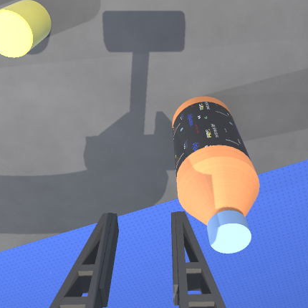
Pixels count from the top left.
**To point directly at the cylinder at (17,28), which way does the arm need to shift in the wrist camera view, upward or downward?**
Up.

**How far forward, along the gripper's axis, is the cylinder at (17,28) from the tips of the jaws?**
Roughly 17.7 centimetres.

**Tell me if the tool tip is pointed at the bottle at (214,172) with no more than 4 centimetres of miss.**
No.

